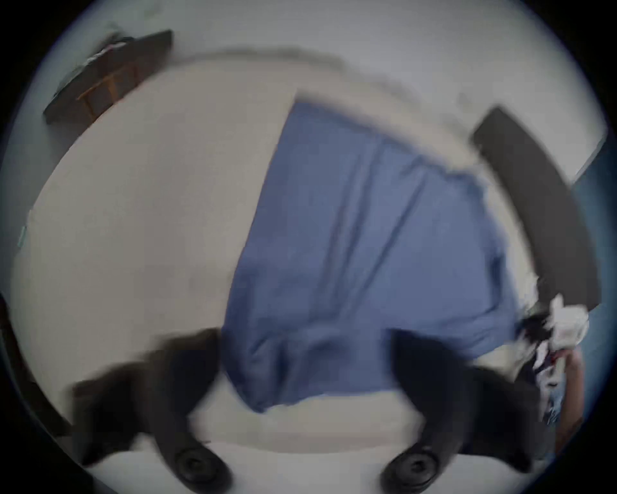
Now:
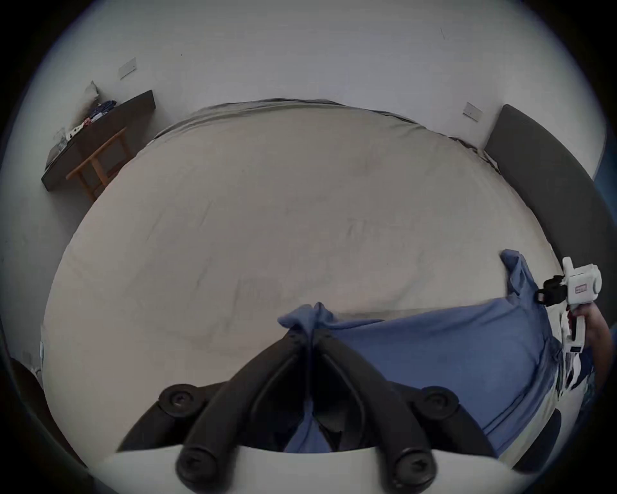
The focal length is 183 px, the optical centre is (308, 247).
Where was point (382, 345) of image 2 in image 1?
[366, 176]
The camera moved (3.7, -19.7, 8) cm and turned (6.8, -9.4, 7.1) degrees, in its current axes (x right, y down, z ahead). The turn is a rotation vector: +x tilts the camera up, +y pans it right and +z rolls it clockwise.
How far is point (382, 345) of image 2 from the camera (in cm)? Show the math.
Match in image 1: (366, 176)
Lens distortion: too large to triangulate
Depth ≈ 17.0 cm
